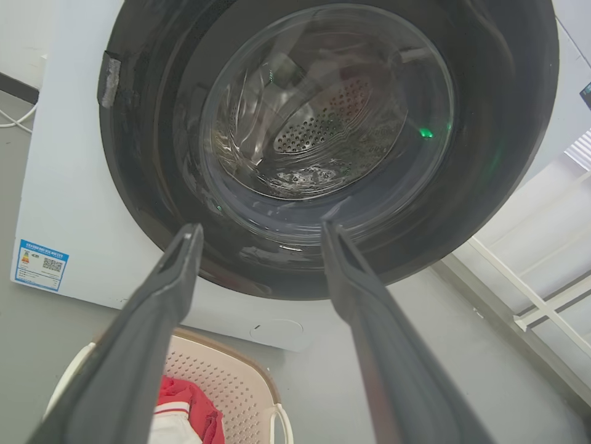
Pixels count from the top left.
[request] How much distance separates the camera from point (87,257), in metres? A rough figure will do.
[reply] About 0.44 metres.
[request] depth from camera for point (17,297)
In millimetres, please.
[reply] About 468 millimetres.
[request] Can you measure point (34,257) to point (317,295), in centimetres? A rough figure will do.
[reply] About 45 centimetres.
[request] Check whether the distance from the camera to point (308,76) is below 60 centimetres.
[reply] Yes.
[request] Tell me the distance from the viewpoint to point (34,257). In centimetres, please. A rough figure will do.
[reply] About 43 centimetres.
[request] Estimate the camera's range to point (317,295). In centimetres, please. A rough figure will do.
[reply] About 51 centimetres.
